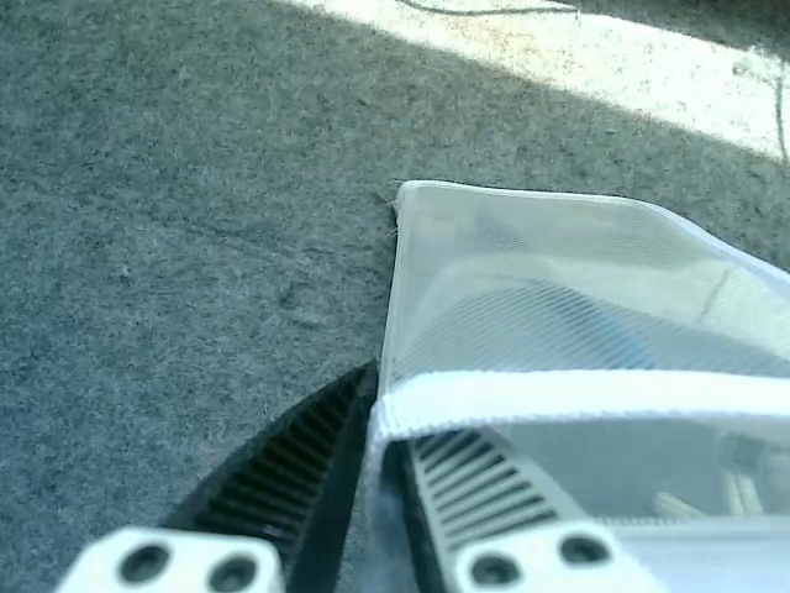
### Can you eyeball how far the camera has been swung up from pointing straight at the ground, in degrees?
10

